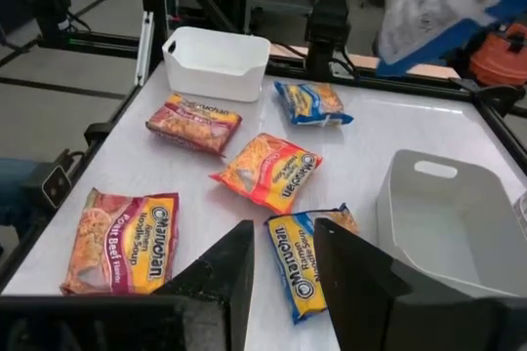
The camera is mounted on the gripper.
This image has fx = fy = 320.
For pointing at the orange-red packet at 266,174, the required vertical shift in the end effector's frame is down.
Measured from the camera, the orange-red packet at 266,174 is 442mm away.
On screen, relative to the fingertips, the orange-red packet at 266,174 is higher.
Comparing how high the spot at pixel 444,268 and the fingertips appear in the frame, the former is lower.
